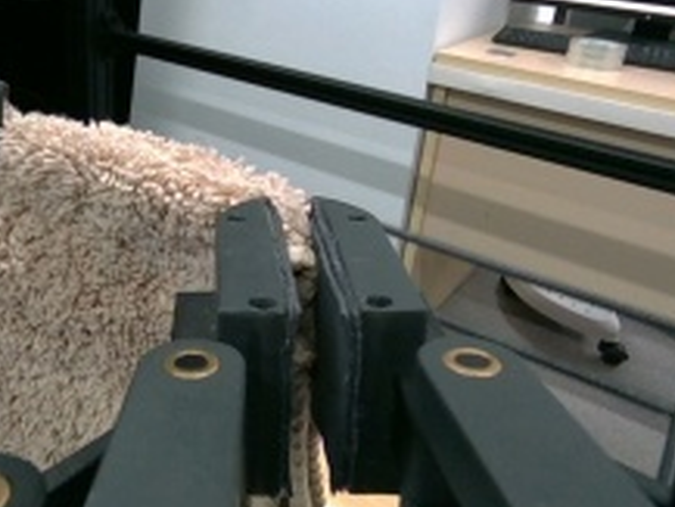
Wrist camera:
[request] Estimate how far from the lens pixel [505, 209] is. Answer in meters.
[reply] 1.48
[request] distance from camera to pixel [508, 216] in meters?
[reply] 1.48
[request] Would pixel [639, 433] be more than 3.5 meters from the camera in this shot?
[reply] no
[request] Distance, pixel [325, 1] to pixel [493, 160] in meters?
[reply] 0.50
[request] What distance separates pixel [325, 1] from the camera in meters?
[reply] 1.47
